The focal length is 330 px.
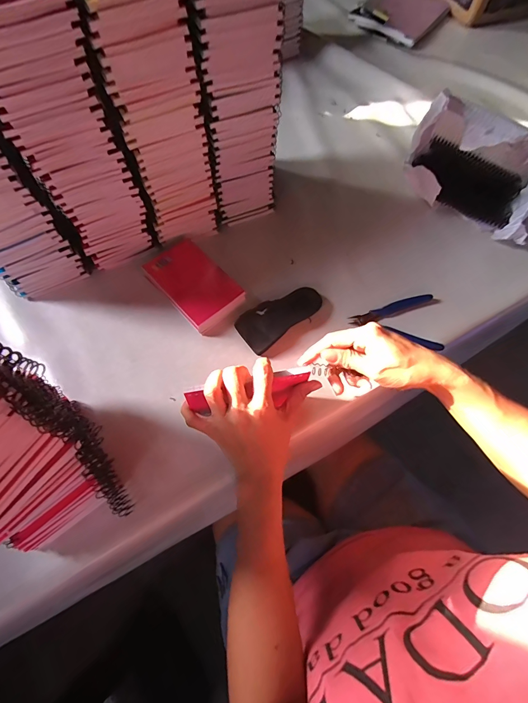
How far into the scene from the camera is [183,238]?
19.01 inches

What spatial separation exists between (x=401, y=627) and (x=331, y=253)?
0.438 metres

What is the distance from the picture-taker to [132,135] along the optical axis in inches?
14.07

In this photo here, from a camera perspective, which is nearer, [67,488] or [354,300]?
[67,488]

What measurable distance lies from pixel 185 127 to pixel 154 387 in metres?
0.307

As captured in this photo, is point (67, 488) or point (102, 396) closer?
point (67, 488)

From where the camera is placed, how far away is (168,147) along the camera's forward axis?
0.387m

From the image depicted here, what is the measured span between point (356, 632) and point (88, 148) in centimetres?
52.2

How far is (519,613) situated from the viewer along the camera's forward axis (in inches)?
8.46

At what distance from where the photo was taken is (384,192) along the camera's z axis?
1.816 ft

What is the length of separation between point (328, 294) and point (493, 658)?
1.268ft

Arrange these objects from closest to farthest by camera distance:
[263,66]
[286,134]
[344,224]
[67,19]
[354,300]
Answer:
[67,19] → [263,66] → [354,300] → [344,224] → [286,134]

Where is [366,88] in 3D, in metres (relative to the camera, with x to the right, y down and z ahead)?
(0.204, -0.523, 0.653)

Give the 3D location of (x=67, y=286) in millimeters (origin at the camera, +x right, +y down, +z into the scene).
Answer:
(-278, -92, 467)

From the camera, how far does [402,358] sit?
31.1 cm

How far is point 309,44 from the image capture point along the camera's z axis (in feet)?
2.315

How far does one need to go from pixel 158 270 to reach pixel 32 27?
0.246 meters

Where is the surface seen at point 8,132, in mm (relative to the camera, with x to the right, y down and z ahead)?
(-236, -202, 304)

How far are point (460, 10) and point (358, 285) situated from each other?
81.1 centimetres

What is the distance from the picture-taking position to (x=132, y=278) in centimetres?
50.4

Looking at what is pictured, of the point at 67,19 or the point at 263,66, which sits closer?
the point at 67,19

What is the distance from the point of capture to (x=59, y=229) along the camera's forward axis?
16.10 inches

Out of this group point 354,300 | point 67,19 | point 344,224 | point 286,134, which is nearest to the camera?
point 67,19
